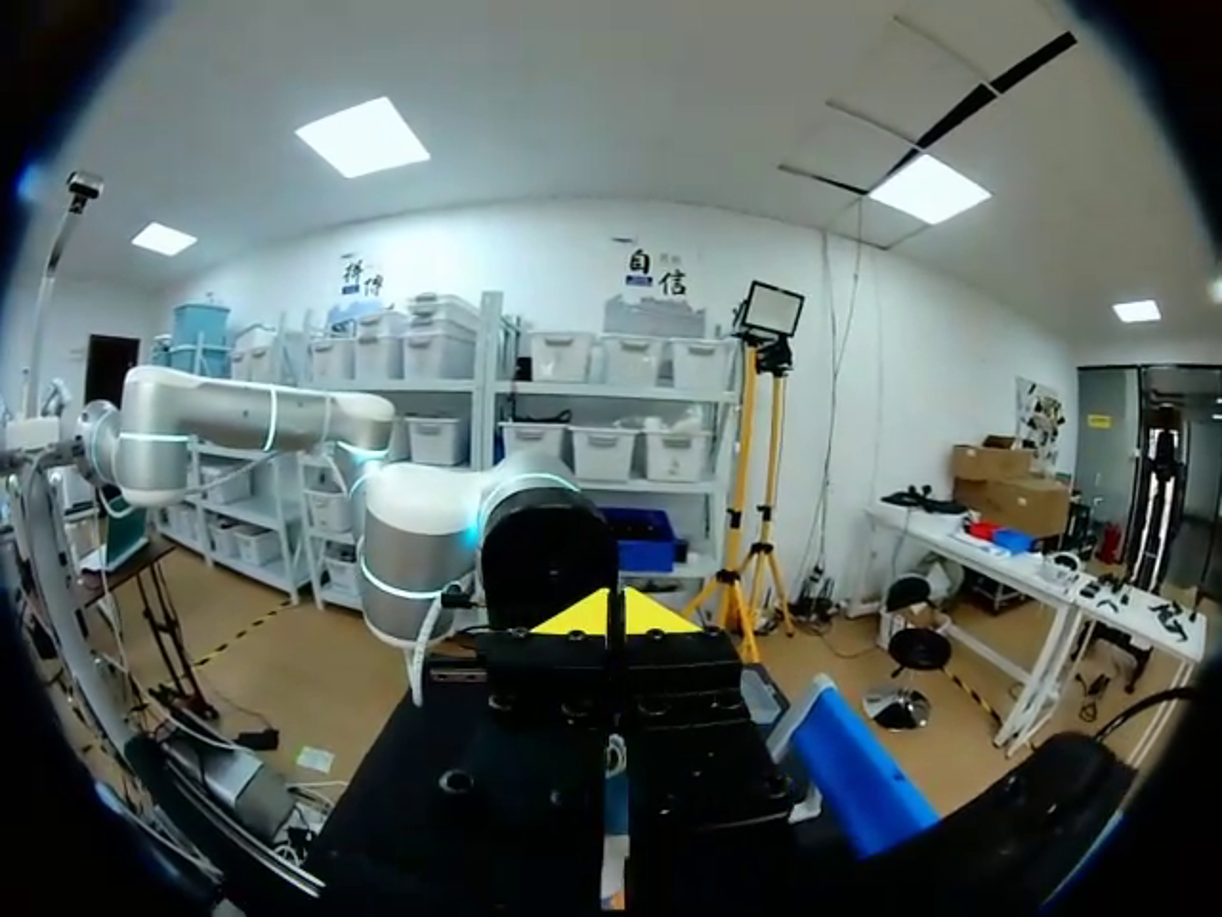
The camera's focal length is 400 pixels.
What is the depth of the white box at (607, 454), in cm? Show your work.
True span ≈ 23.8 cm
Edges: (576, 453), (631, 455)
Span in the image = √((631 − 576)² + (455 − 453)²) = 55 px
Depth = focal length × true span ÷ span in the image = 400 × 23.8 ÷ 55 = 173.1 cm
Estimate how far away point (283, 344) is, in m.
1.700
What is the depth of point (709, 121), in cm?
138.6
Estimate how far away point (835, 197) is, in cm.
183.1
